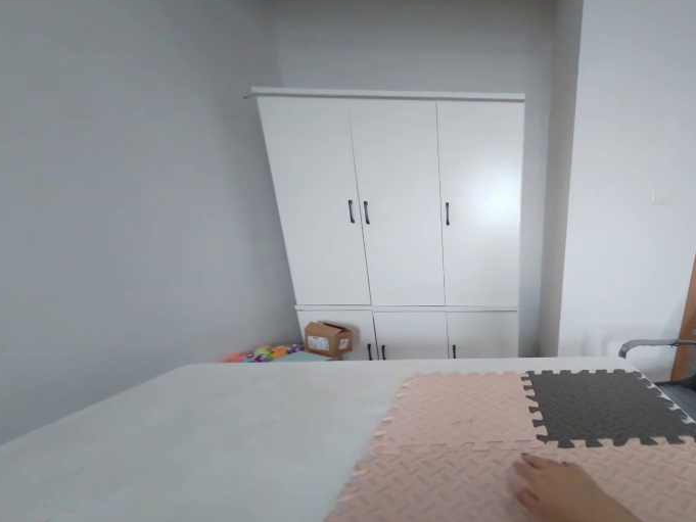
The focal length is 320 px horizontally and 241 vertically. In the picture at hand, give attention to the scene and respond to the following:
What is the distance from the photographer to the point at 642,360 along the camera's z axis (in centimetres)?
109.4

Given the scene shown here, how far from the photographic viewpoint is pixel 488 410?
55.6 centimetres

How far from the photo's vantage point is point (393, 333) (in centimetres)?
177.8

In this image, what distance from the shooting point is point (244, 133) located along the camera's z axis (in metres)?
1.63

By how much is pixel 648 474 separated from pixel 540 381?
34.2 cm

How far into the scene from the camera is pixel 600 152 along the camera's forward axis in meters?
1.03

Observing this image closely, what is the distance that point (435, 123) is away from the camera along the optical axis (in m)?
1.38

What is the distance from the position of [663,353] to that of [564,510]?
156.0cm

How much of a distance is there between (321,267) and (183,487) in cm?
131.3

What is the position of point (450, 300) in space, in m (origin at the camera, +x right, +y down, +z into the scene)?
(0.471, 0.257, 1.580)

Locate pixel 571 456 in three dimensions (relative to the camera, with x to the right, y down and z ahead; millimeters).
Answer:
(312, 404, 369)

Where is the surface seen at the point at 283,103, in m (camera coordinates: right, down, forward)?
(-0.201, -0.802, 1.599)

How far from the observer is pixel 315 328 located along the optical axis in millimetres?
1767

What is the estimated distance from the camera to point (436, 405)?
2.041ft

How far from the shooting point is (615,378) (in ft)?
1.86

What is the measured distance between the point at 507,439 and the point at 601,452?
0.522ft
